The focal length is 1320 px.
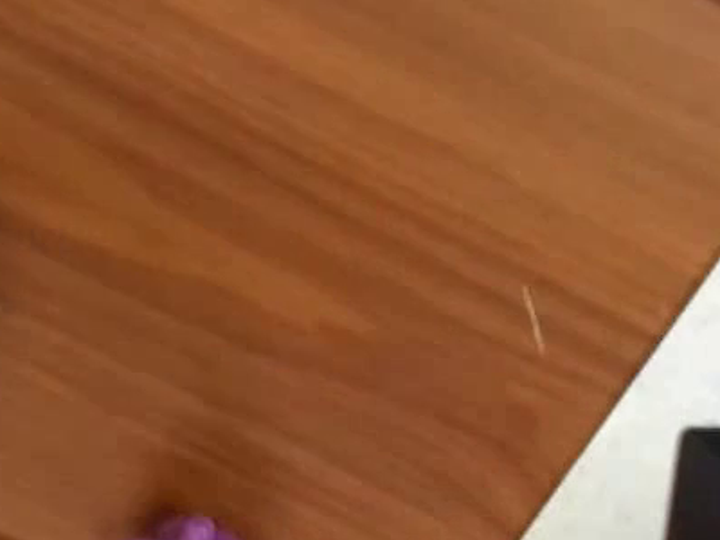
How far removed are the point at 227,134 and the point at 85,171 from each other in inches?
1.72

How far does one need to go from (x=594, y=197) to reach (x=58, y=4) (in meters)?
0.162

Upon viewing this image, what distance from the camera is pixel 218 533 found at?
399 millimetres

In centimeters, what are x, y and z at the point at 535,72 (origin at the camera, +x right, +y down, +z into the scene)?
(4.6, -5.4, 38.5)

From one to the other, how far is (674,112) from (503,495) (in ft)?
0.403

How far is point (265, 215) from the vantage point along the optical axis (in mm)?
392

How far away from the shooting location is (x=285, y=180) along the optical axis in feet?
1.278

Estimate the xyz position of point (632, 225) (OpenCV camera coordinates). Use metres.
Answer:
(0.075, -0.012, 0.398)

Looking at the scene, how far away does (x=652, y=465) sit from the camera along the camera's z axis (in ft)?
4.173

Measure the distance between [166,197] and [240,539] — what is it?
4.48 inches

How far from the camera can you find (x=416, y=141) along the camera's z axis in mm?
388

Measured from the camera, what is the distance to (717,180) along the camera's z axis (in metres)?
0.396

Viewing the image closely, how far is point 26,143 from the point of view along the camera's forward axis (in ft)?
1.257

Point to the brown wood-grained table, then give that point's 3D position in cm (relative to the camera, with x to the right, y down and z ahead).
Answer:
(359, 24), at (-0.1, -6.8, 37.8)

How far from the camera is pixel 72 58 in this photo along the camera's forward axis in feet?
1.237
